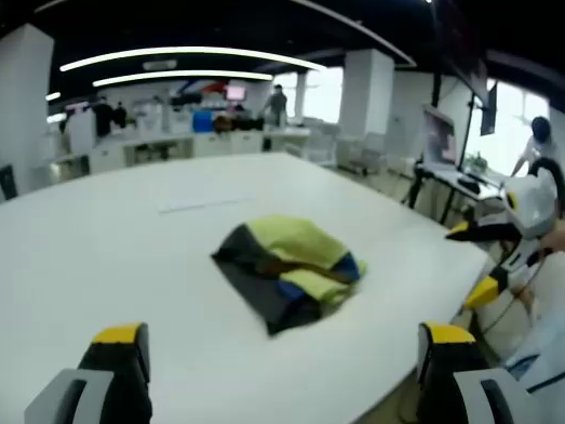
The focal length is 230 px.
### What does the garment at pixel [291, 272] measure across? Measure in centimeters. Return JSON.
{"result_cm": 16.2}

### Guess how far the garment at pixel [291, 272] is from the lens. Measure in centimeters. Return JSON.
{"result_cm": 35.2}

